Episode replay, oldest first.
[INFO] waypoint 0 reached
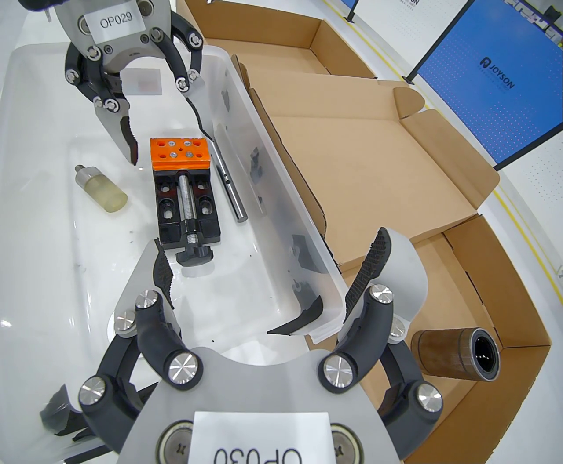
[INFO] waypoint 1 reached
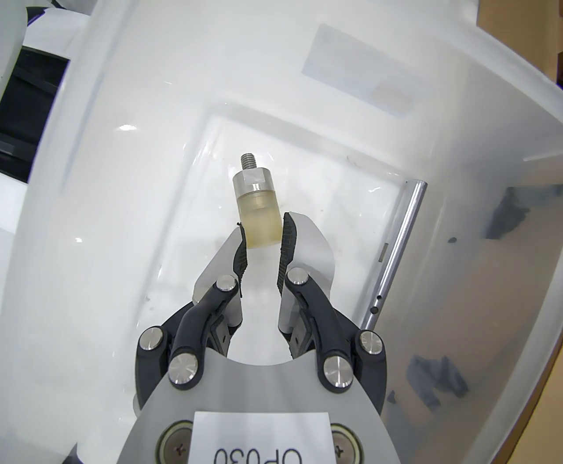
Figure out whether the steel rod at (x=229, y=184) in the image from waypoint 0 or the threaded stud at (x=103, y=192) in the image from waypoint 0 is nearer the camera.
Should be the threaded stud.
